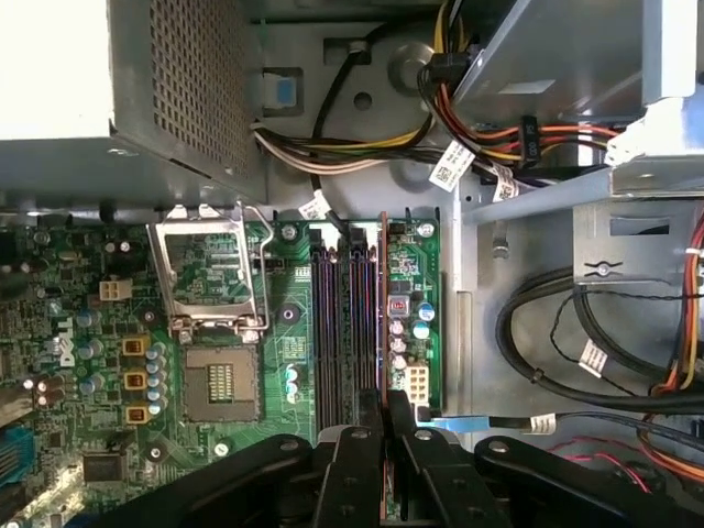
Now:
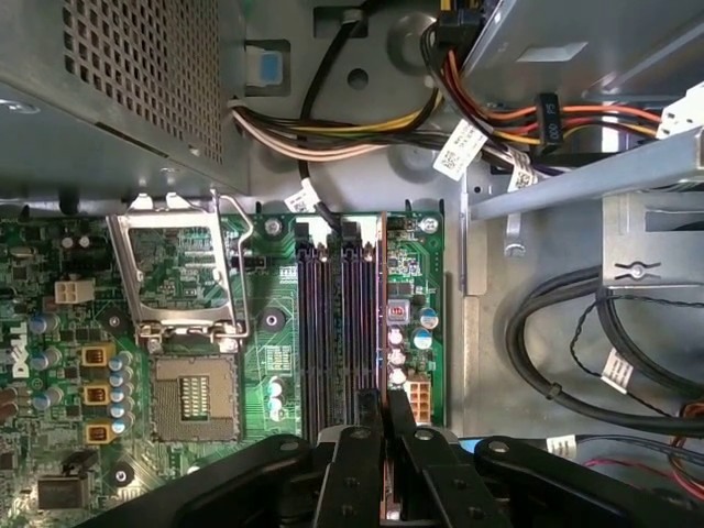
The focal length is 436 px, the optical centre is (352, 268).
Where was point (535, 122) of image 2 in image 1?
[517, 141]
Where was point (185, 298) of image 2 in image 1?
[211, 295]
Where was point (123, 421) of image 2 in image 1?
[158, 404]
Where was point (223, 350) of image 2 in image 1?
[246, 341]
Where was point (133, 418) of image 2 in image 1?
[166, 401]
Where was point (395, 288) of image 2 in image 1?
[397, 285]
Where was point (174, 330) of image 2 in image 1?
[203, 323]
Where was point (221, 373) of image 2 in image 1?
[244, 361]
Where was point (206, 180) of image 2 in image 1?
[233, 193]
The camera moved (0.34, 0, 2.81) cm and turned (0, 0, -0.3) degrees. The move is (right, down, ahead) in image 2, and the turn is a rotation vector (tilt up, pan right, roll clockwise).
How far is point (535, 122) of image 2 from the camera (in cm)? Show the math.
Same point in image 1: (517, 141)
Lens distortion: small
Without the rotation = (517, 141) rotated by (0, 0, 0.3) degrees = (518, 142)
Parallax in y = 142 - 122 = 20 px
Pixels from centre = 142 - 268 = -126 px
Depth = (focal length * move down - pixels from centre * move ahead) / parallax = (436 * 0 - (-126) * 2.81) / 20 = (0 - (-354.06)) / 20 = 354.06 / 20 = 17.7 cm
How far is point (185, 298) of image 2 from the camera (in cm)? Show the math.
Same point in image 1: (211, 295)
Lens distortion: small
Without the rotation = (211, 295) rotated by (0, 0, 0.3) degrees = (211, 294)
Parallax in x = 211 - 185 = 26 px
Pixels from centre = 211 - 352 = -141 px
Depth = (focal length * move right - pixels from centre * move ahead) / parallax = (436 * 0.34 - (-141) * 2.81) / 26 = (148.24 - (-396.21)) / 26 = 544.45 / 26 = 20.9 cm
